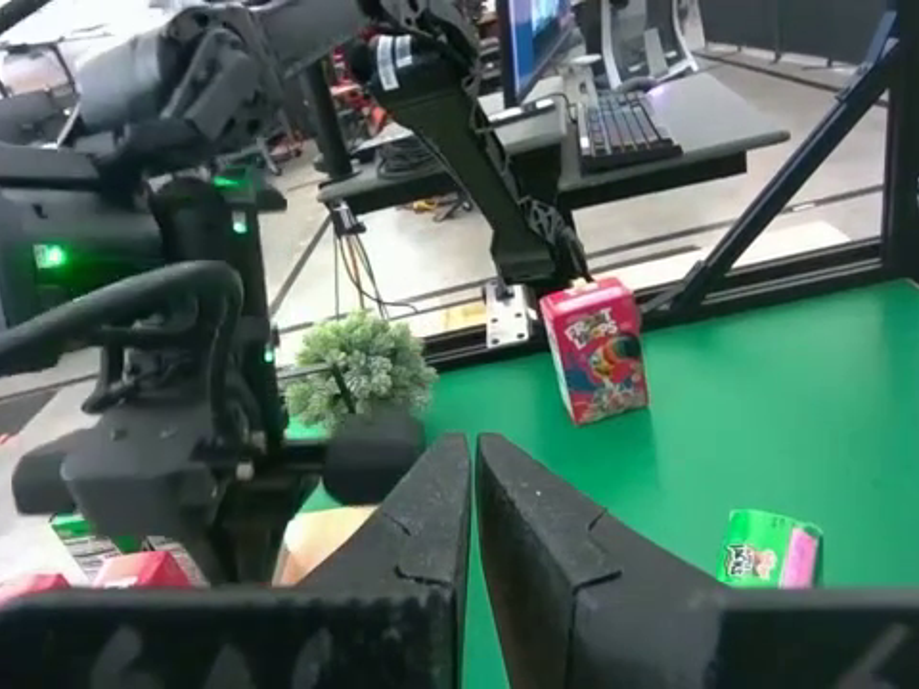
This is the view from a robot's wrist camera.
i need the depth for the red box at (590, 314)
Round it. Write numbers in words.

twenty-one inches

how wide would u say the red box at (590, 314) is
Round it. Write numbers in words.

three inches

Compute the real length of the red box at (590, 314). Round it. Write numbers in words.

five inches

